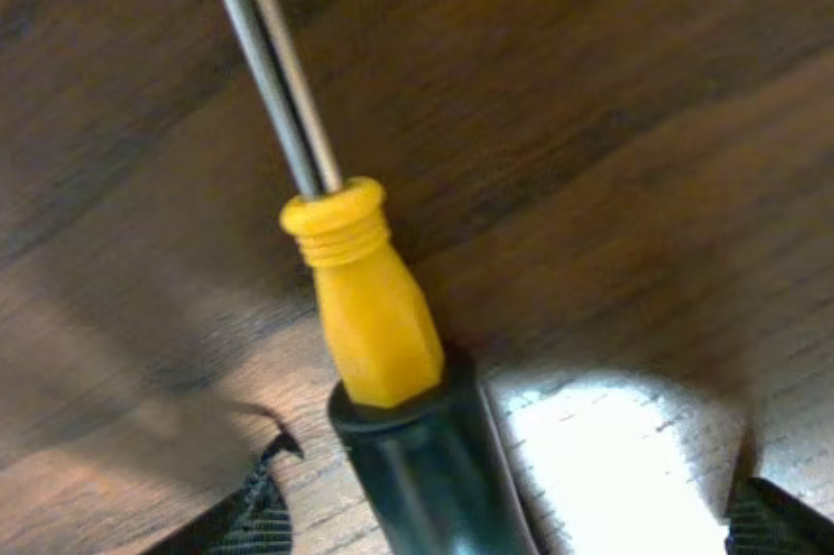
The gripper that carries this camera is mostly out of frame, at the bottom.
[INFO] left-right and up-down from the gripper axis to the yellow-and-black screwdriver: Left: 0.4in / up: 1.2in
